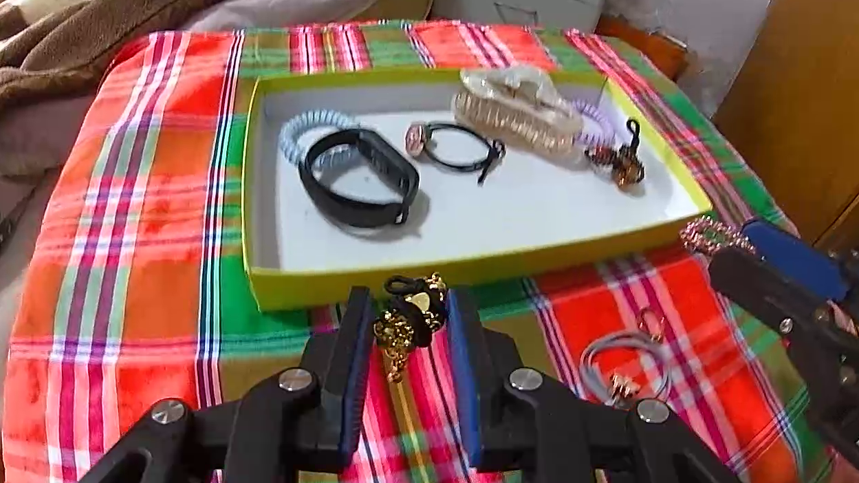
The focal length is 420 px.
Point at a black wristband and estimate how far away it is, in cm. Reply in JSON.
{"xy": [393, 167], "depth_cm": 23.3}
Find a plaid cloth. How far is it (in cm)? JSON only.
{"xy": [137, 310], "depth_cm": 17.0}
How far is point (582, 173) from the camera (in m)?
0.278
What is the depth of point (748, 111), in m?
1.036
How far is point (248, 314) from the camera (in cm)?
18.2
